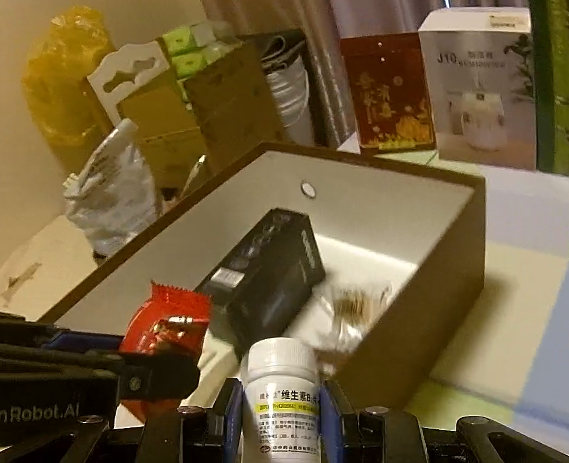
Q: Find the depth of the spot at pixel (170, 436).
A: Approximately 8 centimetres.
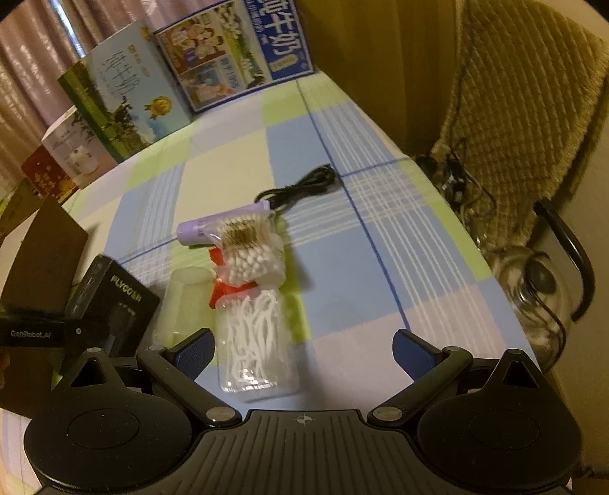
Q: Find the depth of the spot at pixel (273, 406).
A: Approximately 20 centimetres.
